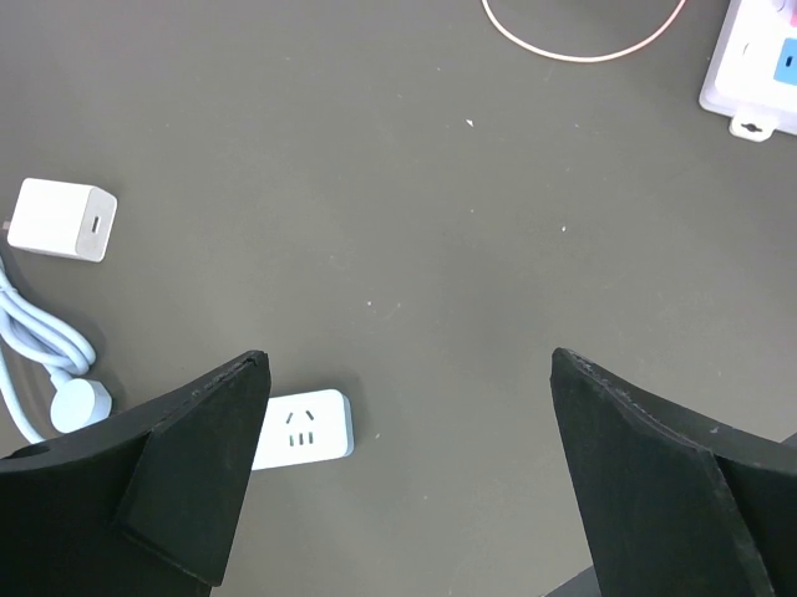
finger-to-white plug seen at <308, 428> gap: 0.186 m
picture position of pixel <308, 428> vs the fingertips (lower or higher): lower
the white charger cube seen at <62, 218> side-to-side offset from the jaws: 0.254 m left
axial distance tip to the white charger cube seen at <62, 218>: 0.189 m
